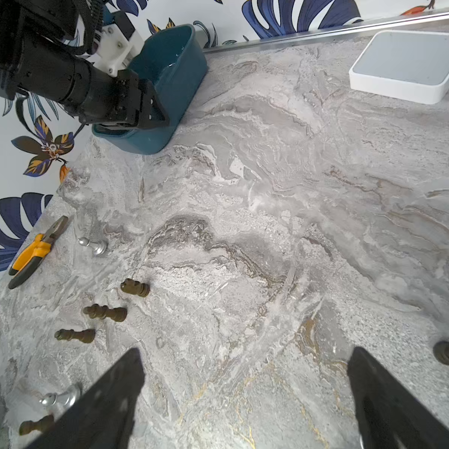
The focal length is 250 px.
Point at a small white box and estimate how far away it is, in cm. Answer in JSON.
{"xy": [409, 64], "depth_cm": 28.0}
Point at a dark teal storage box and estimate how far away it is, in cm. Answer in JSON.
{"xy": [182, 57], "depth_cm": 44.3}
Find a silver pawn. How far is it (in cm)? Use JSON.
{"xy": [97, 247], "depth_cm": 42.4}
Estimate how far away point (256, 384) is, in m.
0.237
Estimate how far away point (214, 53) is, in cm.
52.1
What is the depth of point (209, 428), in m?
0.238
